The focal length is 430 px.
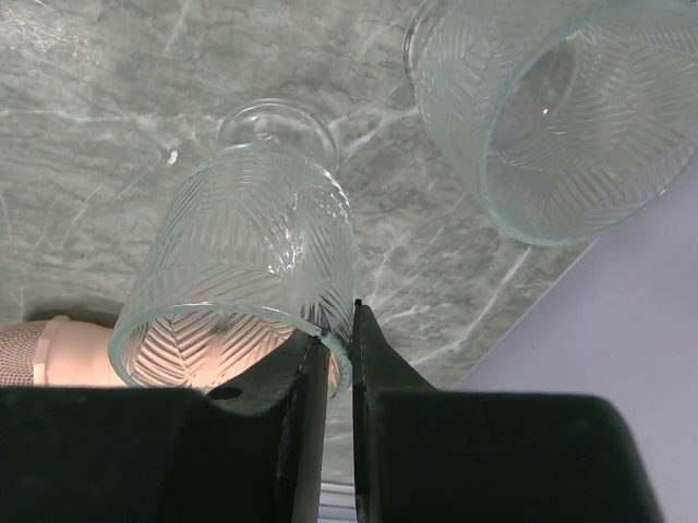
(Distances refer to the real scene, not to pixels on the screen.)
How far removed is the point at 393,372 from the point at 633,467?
57 millimetres

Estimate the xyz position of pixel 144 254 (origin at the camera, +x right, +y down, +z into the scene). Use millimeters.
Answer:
(-121, -3, 242)

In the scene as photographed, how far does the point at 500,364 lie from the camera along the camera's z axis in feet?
1.227

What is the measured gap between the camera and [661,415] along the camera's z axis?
255 millimetres

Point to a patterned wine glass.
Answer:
[241,274]

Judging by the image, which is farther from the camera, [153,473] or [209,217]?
[209,217]

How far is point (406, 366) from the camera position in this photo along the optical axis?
0.294 ft

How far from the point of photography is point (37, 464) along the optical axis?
3.0 centimetres

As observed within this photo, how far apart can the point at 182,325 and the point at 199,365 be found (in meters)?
0.015

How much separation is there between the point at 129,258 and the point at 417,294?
180mm

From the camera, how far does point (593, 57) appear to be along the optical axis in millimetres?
210

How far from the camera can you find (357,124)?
21.5cm

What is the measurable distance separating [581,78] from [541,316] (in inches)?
7.40

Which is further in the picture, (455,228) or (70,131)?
(455,228)

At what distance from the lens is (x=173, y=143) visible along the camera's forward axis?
20.7cm

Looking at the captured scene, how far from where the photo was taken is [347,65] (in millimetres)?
198

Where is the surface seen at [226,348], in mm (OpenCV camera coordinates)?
(-45, 31, 149)

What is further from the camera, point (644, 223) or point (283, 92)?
point (644, 223)
